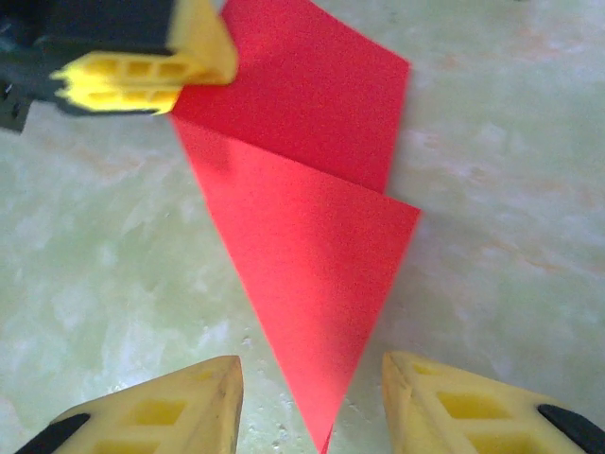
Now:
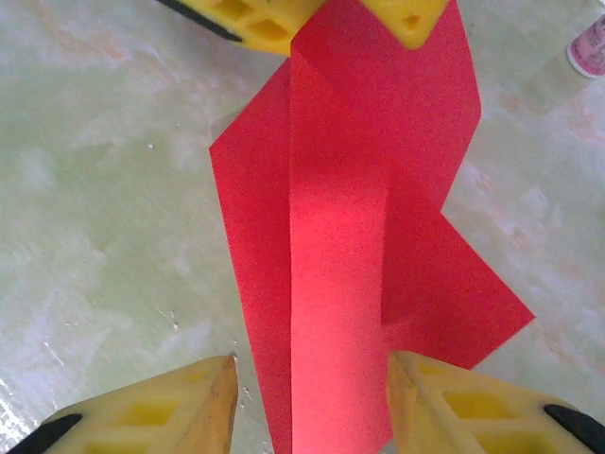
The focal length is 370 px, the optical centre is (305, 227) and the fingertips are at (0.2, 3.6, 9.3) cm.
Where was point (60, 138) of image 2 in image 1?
[115, 231]
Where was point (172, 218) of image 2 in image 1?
[190, 256]
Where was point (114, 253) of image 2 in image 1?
[160, 291]
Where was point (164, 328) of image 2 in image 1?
[199, 331]
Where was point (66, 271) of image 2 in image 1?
[135, 310]
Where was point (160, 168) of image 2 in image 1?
[176, 226]
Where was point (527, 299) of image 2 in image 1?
[497, 227]
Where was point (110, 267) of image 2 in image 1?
[158, 300]
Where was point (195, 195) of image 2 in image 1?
[201, 236]
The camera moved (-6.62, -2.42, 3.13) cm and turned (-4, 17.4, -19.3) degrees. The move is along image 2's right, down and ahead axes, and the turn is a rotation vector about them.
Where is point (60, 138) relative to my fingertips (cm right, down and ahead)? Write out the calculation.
Same point in image 1: (115, 231)
Lens distortion: small
With the camera's turn undone = (115, 231) rotated by (4, -17.4, 19.3) degrees = (-42, 102)
Shift in x = -42 - 60 = -102 px
Pixels from centre = -42 - 305 = -347 px
Depth = (focal length × move right - pixels from centre × move ahead) / shift = (370 × (-6.62) - (-347) × 3.13) / (-102) = (-2449.4 - (-1086.11)) / (-102) = -1363.29 / (-102) = 13.4 cm
Right of the camera ≈ -9.1 cm
Down from the camera ≈ -3.3 cm
Offset = (right, down, depth) - fingertips = (-9.1, -3.3, 13.4) - (0.2, 3.6, 9.3) = (-9.3, -6.9, 4.1) cm
Between the fingers? no
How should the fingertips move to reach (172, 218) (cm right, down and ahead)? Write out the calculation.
Same point in image 1: (190, 256)
Lens distortion: small
With the camera's turn undone = (190, 256) rotated by (4, -17.4, 19.3) degrees = (52, 166)
Shift in x = 52 - 172 = -120 px
Pixels from centre = 52 - 305 = -253 px
Depth = (focal length × move right - pixels from centre × move ahead) / shift = (370 × (-6.62) - (-253) × 3.13) / (-120) = (-2449.4 - (-791.89)) / (-120) = -1657.51 / (-120) = 13.8 cm
Right of the camera = (x - centre x) × depth / focal length = (172 - 305) × 13.8 / 370 = -5.0 cm
Down from the camera = (y - centre y) × depth / focal length = (218 - 227) × 13.8 / 370 = -0.3 cm
Offset = (right, down, depth) - fingertips = (-5.0, -0.3, 13.8) - (0.2, 3.6, 9.3) = (-5.2, -3.9, 4.5) cm
Between the fingers? no
